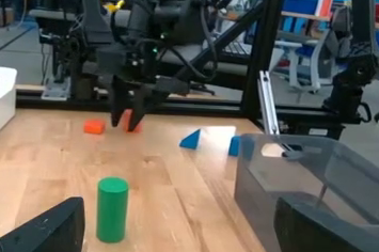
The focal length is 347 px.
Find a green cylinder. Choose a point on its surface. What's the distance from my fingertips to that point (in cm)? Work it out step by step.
Where the fingertips would meet: at (177, 219), depth ≈ 11.0 cm
Green cylinder: at (112, 208), depth ≈ 32.7 cm
Forward = object depth - fingertip depth = 32.7 - 11.0 = 21.7 cm
Right of the fingertips ≈ -4.2 cm
Down from the fingertips ≈ 2.9 cm
Total distance = sqrt(forward^2 + right^2 + down^2) = sqrt(21.7^2 + (-4.2)^2 + 2.9^2) = 22.3 cm
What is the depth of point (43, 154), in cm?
50.9
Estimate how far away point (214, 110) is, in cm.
74.3
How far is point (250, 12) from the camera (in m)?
0.670
